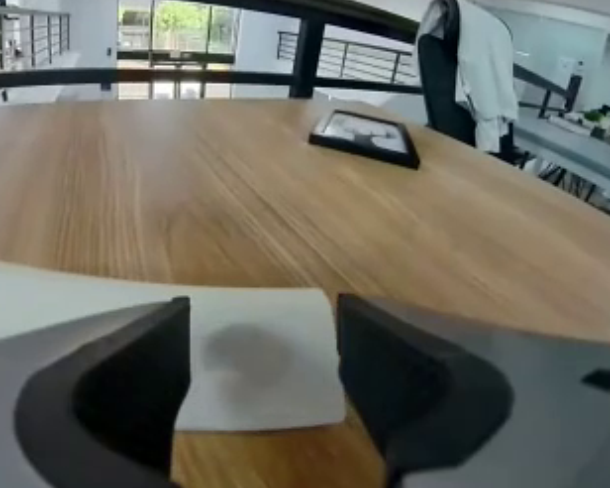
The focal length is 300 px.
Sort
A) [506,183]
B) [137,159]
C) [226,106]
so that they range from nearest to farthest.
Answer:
[137,159] → [506,183] → [226,106]

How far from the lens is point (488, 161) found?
49.9cm

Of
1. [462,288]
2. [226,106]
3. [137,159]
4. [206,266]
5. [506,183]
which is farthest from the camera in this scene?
[226,106]

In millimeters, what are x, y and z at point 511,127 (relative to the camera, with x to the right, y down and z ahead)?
(696, -333, 854)

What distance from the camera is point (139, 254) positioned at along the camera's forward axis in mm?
186

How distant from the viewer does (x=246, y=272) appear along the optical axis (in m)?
0.20

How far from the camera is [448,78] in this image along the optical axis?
68.2 centimetres

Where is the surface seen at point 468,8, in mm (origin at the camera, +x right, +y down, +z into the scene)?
(492, -610, 625)

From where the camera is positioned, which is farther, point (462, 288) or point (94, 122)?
point (94, 122)

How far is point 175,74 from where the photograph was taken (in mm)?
546

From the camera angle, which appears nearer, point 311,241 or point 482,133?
point 311,241

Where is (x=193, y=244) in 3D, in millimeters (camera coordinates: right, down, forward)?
(-78, 3, 206)

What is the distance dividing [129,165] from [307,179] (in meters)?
0.19

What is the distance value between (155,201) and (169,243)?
0.06 meters

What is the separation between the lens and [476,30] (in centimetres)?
64.0

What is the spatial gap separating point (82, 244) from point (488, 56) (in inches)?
38.07

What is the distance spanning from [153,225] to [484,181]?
0.43 m

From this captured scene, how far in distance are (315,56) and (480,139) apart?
50.5 centimetres

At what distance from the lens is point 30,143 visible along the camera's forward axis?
255 mm

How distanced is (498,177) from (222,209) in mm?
429

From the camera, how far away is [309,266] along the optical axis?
21.4 centimetres

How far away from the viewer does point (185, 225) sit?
0.22 meters

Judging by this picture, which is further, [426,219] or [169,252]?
[426,219]
